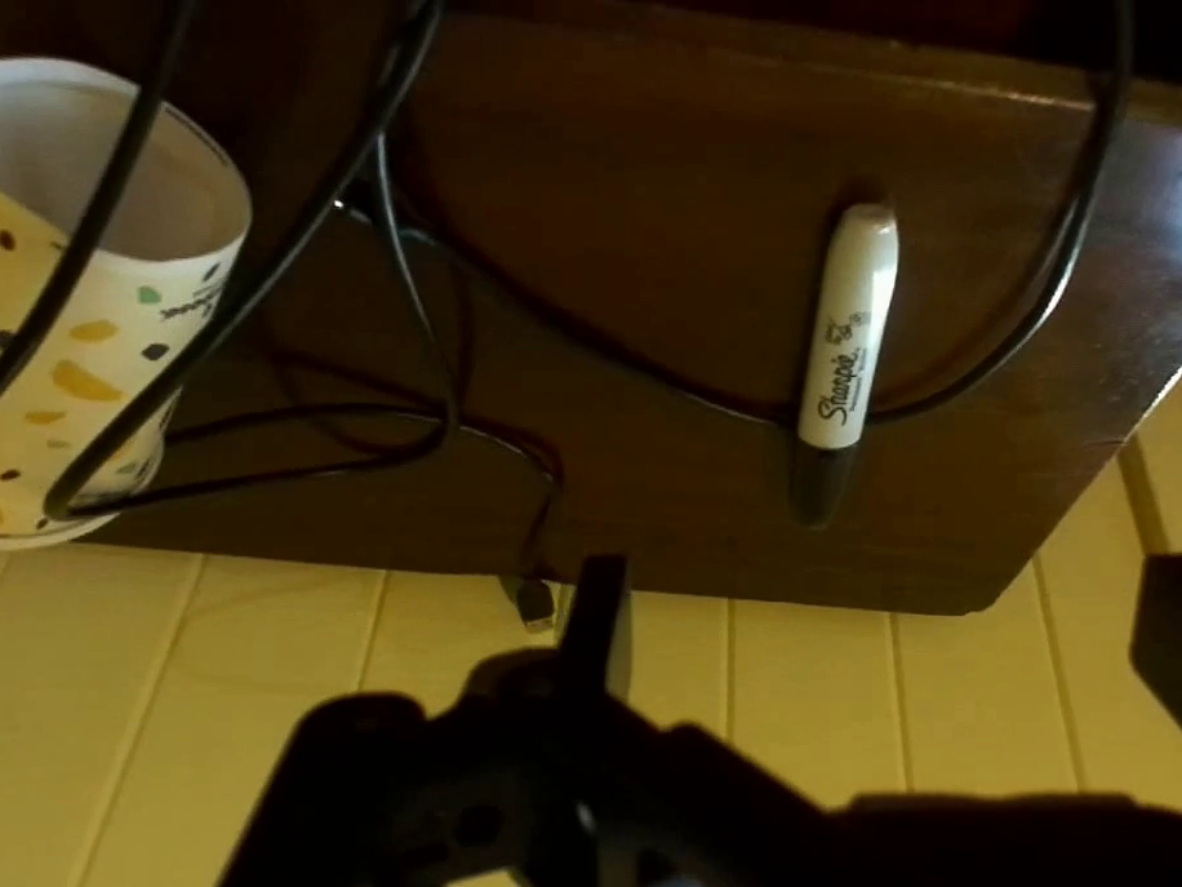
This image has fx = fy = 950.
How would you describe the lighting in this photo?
The lighting is dim and uneven, with a yellowish tint and dark shadowed areas.
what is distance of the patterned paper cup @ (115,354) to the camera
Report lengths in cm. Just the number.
22.5
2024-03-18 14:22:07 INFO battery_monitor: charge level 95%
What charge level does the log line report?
The log line reports a charge level of 95%.
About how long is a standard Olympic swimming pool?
50 metres
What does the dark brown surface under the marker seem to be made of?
Polished or varnished wood
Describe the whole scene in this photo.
A white Sharpie marker with a dark cap lies on a dark brown surface crossed by black cables, with a colourfully speckled cup at the left. Pale yellowish panelling with grooves shows beyond the surface's edge. Dark gripper parts fill much of the bottom of the view.
